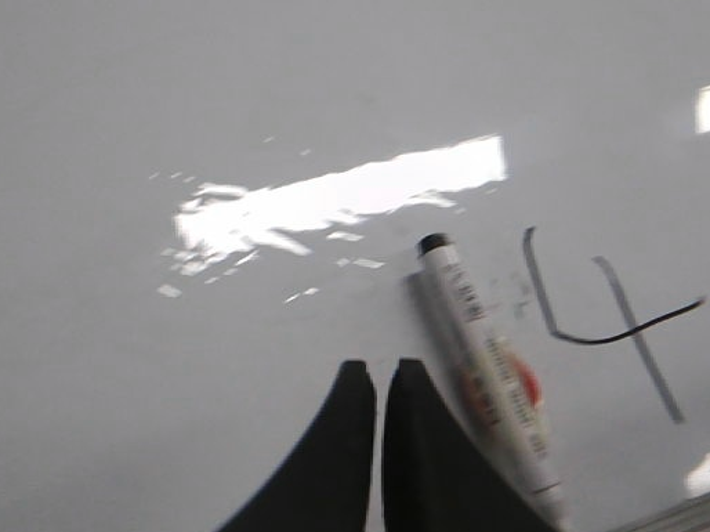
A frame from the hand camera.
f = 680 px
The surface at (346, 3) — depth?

Around 0.352 m.

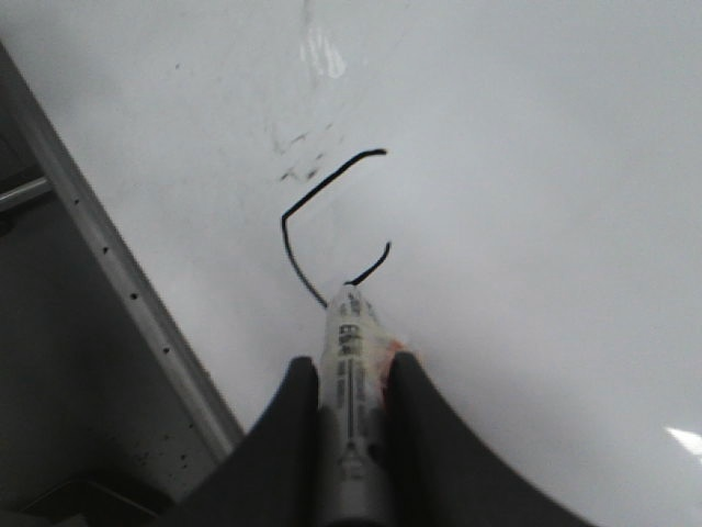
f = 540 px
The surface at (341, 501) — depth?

Around 0.077 m.

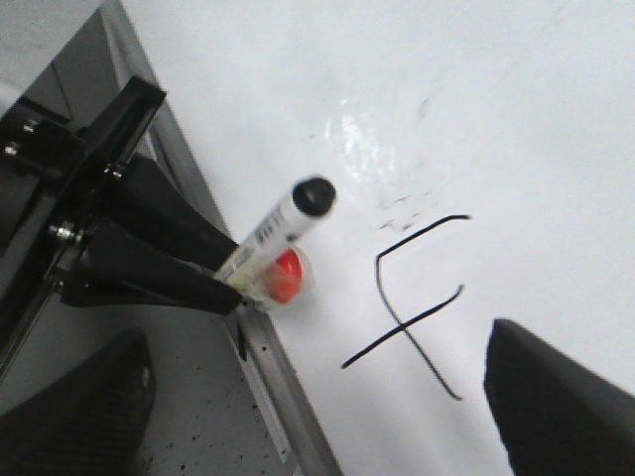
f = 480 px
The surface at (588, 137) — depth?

Around 0.220 m.

